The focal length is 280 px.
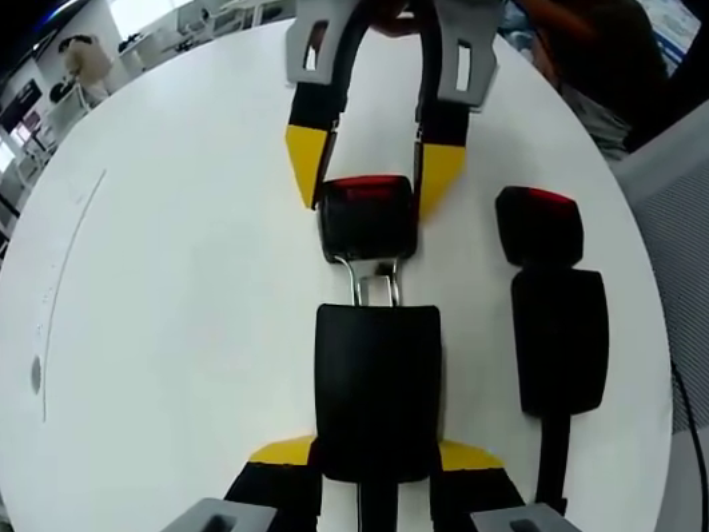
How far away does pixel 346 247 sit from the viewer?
14.3 cm

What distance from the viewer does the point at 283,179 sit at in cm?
18.4

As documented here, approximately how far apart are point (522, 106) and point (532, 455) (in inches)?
12.03

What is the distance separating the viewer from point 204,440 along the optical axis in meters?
0.12

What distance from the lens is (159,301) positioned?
0.15 m

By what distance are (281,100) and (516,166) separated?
213 mm

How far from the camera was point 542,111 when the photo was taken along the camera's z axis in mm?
221

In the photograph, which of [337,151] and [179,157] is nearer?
[337,151]

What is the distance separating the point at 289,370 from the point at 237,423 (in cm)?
4.2

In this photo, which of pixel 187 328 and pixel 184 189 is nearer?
pixel 187 328

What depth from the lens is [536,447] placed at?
104 mm

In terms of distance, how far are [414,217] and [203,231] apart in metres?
0.14

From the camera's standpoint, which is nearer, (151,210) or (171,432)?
(171,432)

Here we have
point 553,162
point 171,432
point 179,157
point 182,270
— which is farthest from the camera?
point 179,157

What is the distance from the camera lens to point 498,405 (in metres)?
0.12

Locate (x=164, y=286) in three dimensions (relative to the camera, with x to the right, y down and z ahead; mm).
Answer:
(-127, 9, 158)

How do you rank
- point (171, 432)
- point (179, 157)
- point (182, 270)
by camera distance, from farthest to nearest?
1. point (179, 157)
2. point (182, 270)
3. point (171, 432)

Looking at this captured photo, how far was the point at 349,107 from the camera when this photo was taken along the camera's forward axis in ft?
0.71

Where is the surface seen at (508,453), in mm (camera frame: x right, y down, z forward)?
(79, 94, 105)

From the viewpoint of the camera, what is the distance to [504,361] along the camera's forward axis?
0.13 m

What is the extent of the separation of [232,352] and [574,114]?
0.41m

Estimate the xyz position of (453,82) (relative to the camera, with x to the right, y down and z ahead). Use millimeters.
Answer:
(45, -90, 109)

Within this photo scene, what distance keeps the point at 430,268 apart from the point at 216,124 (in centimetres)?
23.6
